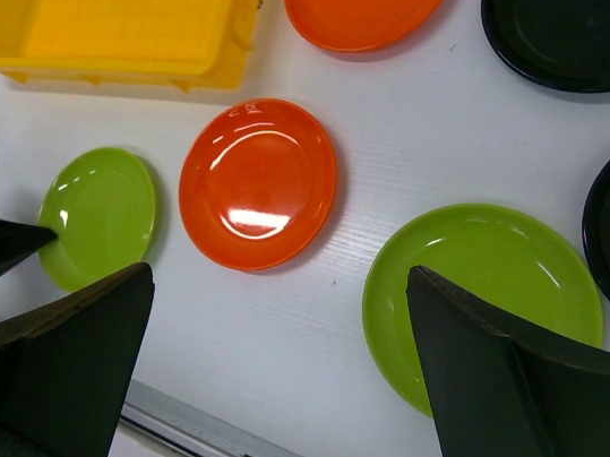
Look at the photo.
- depth of the surface at (x=260, y=408)
(in m) Tell me briefly.
- Estimated at 0.361m.
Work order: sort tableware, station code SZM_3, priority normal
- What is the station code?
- SZM_3
- need distance the surface at (x=551, y=198) to the surface at (x=171, y=31)
(in m) Tell me briefly.
- Straight line: 0.392m.
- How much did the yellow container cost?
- Can't tell from the photo
- How far off is the orange plate at (x=258, y=182) from whoever took this picture in m? Answer in a sentence.
- The depth is 0.391m.
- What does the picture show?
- Several colourful round plates and a plastic container lie on a pale surface, with dark gripper parts in the foreground.
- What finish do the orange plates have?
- Smooth and glossy
- Which one's further back, the surface at (x=432, y=437) or the surface at (x=171, y=31)? Tell me briefly.
- Looks like the surface at (x=171, y=31).
